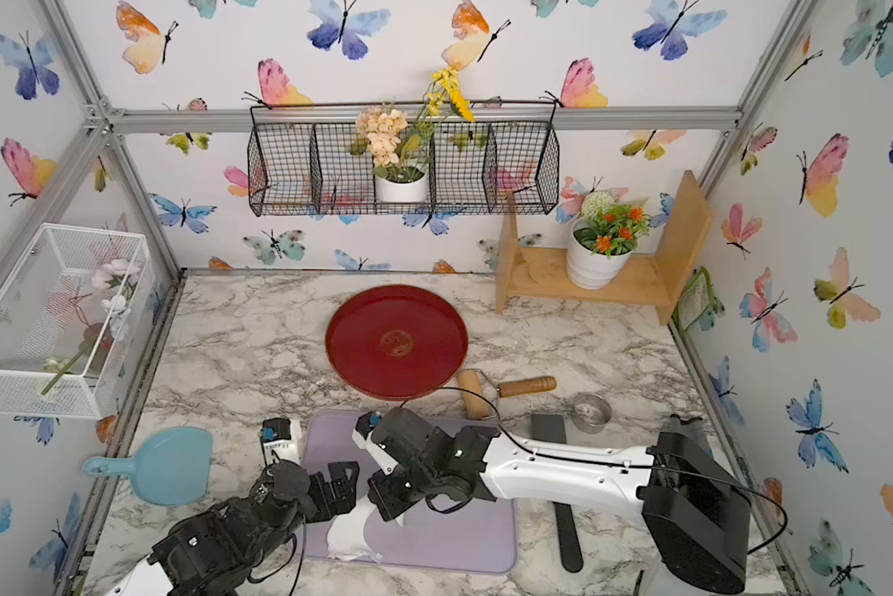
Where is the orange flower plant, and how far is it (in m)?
(613, 228), 0.996 m
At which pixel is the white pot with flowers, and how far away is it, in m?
(398, 186), 0.934 m
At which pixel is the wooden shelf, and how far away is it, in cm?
(655, 280), 112.1 cm
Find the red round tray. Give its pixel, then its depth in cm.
(394, 341), 110.2 cm
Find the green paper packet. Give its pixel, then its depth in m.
(696, 302), 1.128 m
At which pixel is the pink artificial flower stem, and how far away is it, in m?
(114, 275), 0.777 m
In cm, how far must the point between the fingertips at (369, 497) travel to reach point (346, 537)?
8.6
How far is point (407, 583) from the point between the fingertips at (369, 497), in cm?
14.4
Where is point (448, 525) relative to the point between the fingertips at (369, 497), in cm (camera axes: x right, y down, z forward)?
13.1, 6.0, 3.9
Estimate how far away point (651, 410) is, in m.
1.002
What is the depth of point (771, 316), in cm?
91.1
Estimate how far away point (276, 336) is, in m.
1.120
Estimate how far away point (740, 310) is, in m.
0.992
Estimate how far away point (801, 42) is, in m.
0.837
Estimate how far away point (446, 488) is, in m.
0.607
